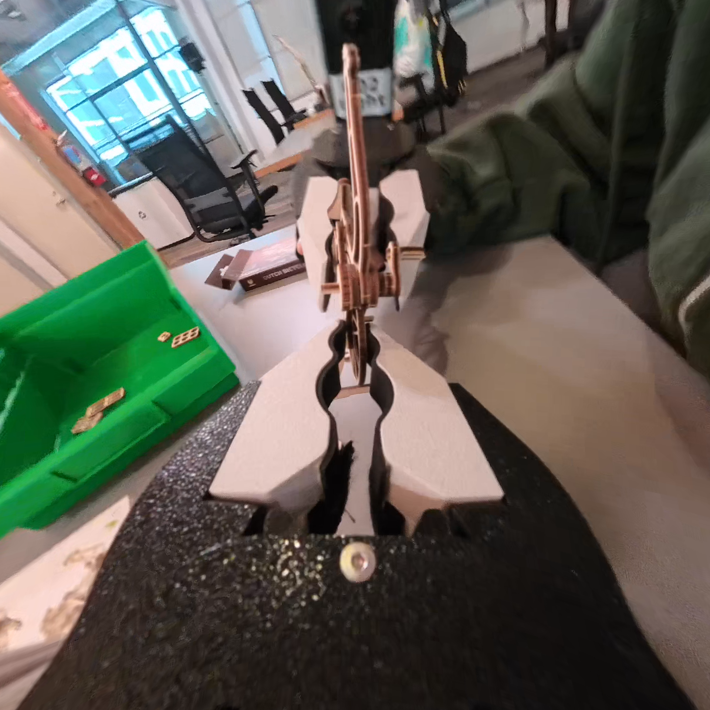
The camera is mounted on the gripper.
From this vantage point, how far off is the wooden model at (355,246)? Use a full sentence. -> In this image, the depth of the wooden model at (355,246) is roughly 10.6 cm.
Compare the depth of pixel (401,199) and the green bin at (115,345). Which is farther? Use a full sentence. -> Of the pair pixel (401,199) and the green bin at (115,345), the one farther out is the green bin at (115,345).
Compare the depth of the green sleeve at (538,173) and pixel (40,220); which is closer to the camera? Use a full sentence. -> Of the green sleeve at (538,173) and pixel (40,220), the lower depth value goes to the green sleeve at (538,173).
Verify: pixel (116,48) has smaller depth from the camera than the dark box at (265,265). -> No.
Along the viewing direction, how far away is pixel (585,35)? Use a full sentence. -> The range from the camera to pixel (585,35) is 191.1 cm.
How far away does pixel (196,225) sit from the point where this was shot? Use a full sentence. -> Pixel (196,225) appears at a camera distance of 207.9 cm.
